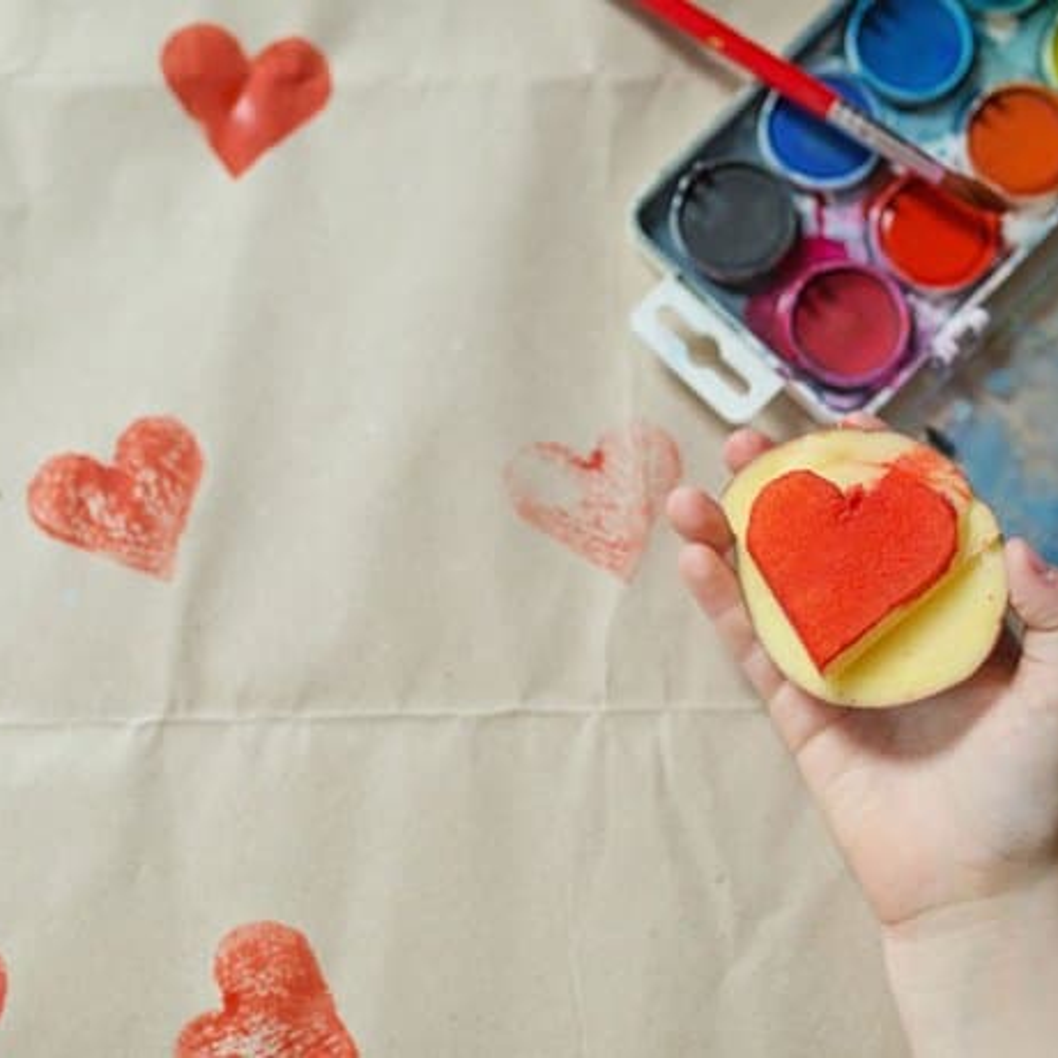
**Planning a pinch grasp on the potato half: how wide is it?**
57 mm

**Distance of the potato half from the lens?**
470 mm

